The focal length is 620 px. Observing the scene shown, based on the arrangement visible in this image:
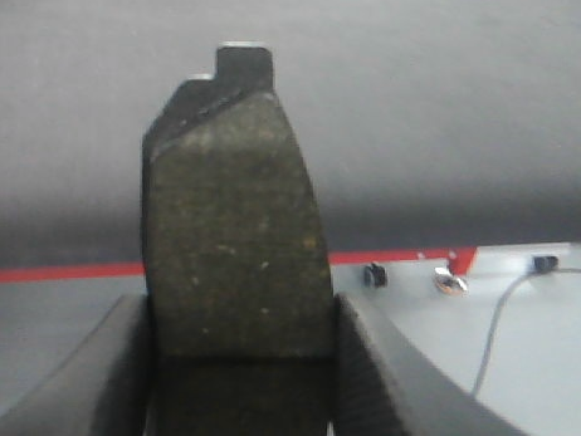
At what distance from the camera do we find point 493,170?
1.997ft

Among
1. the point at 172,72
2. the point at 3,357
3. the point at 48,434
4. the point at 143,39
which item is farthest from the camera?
the point at 3,357

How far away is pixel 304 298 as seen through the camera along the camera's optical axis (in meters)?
0.114

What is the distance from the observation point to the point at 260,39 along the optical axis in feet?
2.492

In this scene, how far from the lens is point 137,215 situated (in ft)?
1.653

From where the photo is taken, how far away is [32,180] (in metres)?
0.497

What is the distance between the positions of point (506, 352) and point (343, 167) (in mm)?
1084

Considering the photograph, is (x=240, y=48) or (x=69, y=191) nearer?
(x=240, y=48)

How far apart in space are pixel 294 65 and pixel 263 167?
629 millimetres

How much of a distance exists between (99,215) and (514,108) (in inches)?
18.40

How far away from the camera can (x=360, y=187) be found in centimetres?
56.5

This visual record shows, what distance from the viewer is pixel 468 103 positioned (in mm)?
699

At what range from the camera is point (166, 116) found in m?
0.112

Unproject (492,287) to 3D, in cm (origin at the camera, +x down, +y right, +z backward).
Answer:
(17.5, 51.5, -166.0)

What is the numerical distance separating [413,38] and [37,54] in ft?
1.556

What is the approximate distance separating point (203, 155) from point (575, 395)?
151.8 cm

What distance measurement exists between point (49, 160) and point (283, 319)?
0.456 meters

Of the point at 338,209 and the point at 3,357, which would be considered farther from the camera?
the point at 3,357

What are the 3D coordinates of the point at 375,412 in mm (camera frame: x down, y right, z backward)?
(27, 12, -90)

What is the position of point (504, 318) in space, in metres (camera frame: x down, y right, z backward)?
(0.243, 0.519, -1.582)

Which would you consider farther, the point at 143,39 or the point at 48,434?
the point at 143,39

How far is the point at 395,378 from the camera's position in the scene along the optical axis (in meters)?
0.089

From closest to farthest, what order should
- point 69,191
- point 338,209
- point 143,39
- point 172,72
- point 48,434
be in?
1. point 48,434
2. point 69,191
3. point 338,209
4. point 172,72
5. point 143,39
